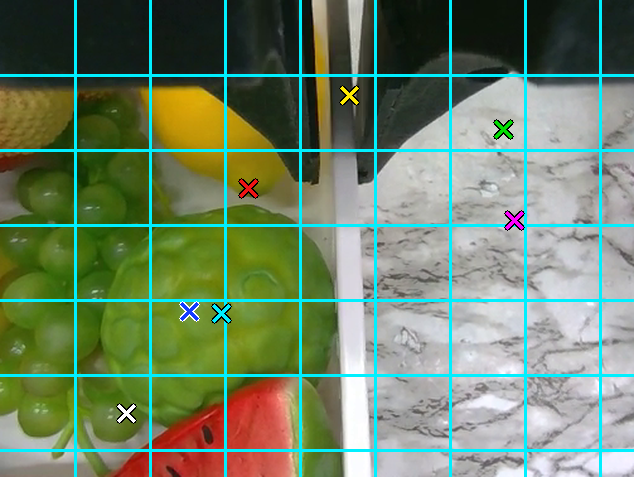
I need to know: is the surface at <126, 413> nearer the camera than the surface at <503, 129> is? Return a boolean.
True

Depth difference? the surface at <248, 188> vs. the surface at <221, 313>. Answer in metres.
The surface at <248, 188> is 0.048 metres farther back.

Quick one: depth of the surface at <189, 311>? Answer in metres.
Approximately 0.126 metres.

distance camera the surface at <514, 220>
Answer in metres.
I'd estimate 0.198 metres.

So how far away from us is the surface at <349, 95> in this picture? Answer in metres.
Its depth is about 0.123 metres.

